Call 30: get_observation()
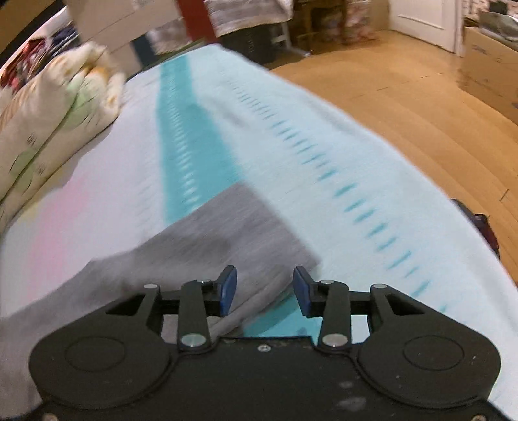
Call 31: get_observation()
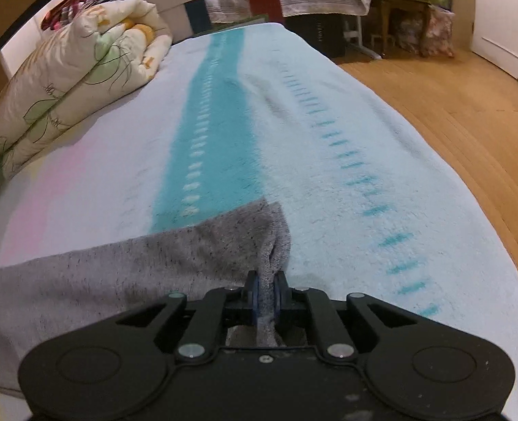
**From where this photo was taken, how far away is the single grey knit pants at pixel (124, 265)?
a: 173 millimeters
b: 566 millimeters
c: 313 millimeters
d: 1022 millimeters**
a

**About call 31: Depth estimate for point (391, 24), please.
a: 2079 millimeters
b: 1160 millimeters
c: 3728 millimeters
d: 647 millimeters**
b

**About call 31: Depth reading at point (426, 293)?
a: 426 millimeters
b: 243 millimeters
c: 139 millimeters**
c

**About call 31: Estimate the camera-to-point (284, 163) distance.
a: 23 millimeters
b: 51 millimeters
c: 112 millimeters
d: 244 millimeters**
d

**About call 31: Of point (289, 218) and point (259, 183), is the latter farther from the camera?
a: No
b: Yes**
b

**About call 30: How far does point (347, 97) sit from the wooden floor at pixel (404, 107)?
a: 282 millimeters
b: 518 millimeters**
a

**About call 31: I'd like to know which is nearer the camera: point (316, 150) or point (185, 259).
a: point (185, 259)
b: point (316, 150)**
a

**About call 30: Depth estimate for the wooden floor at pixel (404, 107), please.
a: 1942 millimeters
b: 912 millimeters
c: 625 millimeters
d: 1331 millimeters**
b

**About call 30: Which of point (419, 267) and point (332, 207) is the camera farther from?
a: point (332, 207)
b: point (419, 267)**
a

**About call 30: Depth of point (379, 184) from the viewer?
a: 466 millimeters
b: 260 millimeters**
b

